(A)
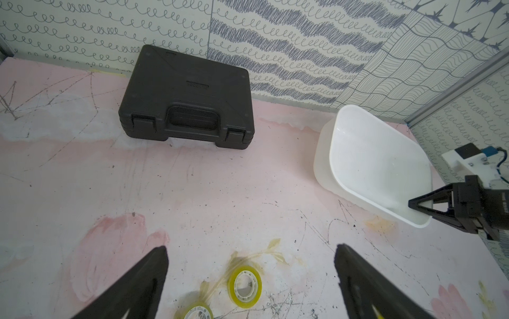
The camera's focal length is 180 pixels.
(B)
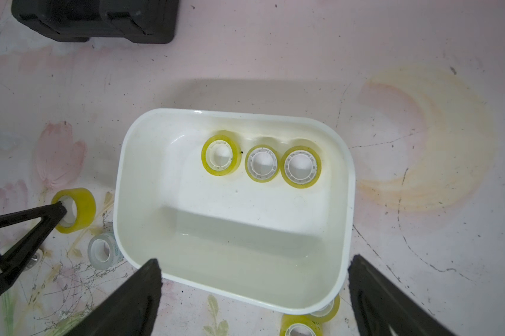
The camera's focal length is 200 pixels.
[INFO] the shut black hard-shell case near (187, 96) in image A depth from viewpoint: 33 centimeters
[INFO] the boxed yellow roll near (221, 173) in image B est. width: 5 centimeters
